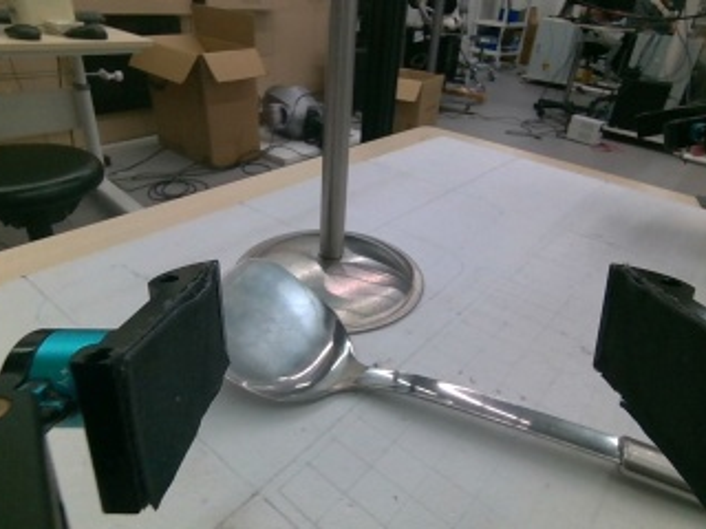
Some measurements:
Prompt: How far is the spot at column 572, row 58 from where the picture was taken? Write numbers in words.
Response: four hundred forty-nine centimetres

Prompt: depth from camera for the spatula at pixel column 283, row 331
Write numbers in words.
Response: twenty-seven centimetres

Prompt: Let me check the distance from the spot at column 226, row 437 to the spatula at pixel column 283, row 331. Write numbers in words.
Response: six centimetres

